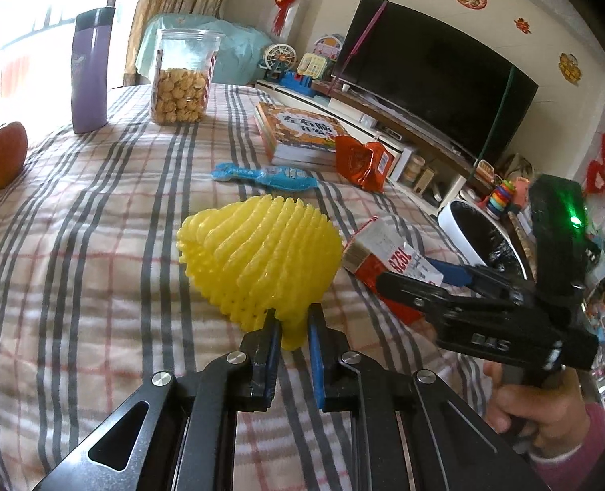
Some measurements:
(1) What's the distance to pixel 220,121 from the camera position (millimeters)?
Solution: 339
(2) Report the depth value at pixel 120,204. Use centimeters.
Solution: 16.7
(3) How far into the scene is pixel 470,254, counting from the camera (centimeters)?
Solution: 26.7
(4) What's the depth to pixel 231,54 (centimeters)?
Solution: 128.0
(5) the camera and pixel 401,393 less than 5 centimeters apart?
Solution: no
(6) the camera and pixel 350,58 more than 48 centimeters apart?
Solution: yes
